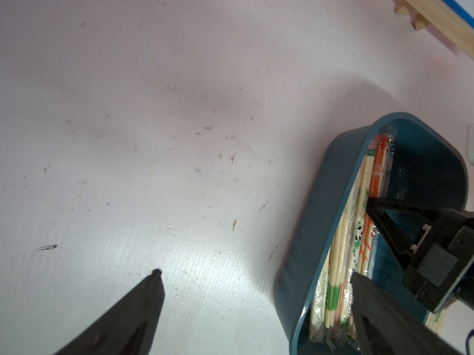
Are the gripper fingertips closer than 400 millimeters to the dark teal storage box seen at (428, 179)? Yes or no?
Yes.

